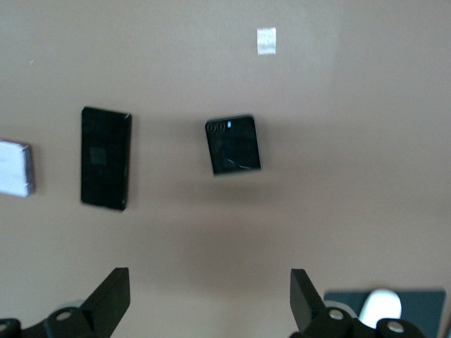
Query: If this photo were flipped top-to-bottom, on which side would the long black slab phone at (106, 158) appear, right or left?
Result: left
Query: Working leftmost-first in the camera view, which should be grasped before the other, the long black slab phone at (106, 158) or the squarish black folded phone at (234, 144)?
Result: the long black slab phone
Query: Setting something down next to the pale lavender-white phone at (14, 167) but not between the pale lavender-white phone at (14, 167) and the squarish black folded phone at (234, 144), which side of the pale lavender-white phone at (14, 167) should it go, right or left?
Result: left
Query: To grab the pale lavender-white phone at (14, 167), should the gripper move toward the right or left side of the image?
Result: left
